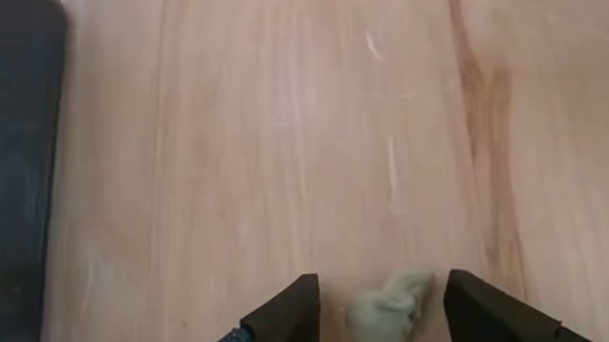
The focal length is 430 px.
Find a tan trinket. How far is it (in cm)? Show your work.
Pixel: (386, 315)
Edges: (349, 334), (425, 297)
Size in pixels = √((425 − 349)² + (334 − 297)²) = 85 px
Physical size ≈ 2.0 cm
Depth = focal length × physical size ÷ size in pixels = 430 × 2.0 ÷ 85 = 10.1 cm
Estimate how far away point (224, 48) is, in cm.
12.4
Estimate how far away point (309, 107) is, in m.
0.117
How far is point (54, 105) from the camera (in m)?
0.124
